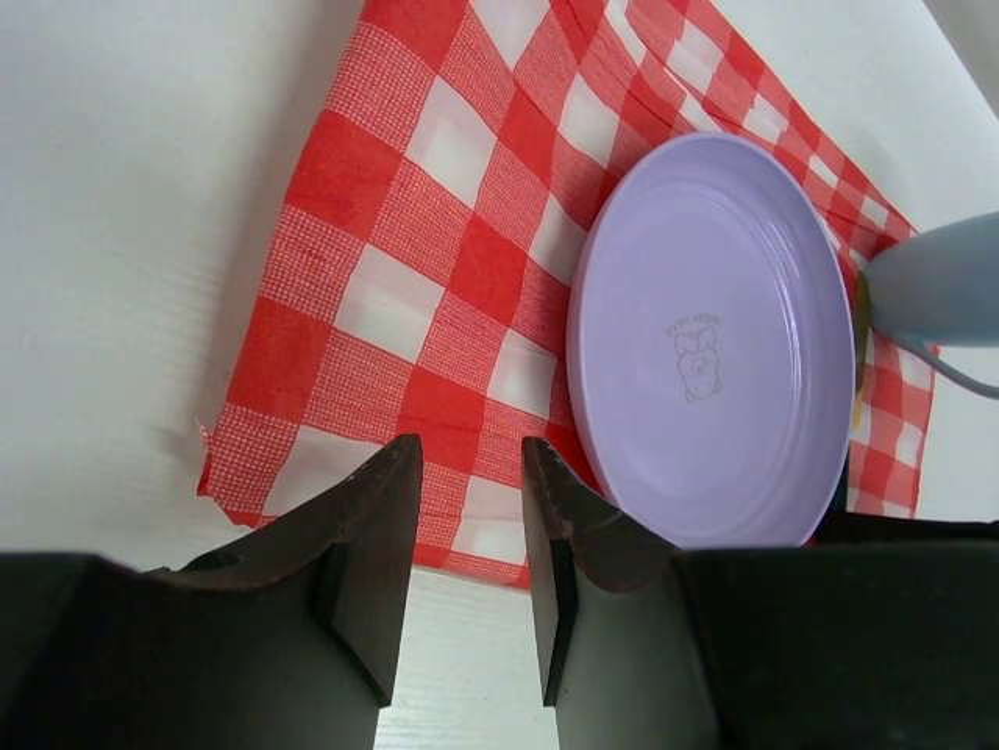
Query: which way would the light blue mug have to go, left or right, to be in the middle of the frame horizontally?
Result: left
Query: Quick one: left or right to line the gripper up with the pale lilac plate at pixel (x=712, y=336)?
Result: right
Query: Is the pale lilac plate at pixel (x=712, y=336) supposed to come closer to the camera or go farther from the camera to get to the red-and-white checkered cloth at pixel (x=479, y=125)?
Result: closer
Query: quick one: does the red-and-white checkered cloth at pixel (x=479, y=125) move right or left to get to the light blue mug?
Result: right
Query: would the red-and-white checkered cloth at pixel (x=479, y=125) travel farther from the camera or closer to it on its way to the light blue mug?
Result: farther
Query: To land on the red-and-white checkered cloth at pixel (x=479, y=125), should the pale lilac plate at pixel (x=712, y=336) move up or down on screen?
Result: up
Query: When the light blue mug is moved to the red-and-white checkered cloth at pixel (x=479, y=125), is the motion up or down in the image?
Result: up
